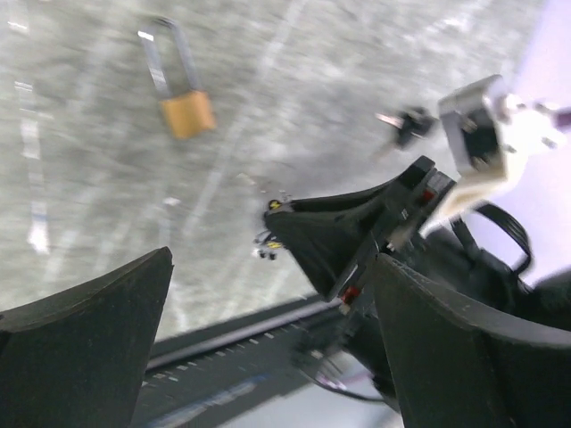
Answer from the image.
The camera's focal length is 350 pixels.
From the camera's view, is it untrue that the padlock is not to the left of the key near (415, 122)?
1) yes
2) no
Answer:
1
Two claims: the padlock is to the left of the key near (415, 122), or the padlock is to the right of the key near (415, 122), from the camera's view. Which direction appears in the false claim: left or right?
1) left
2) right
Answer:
2
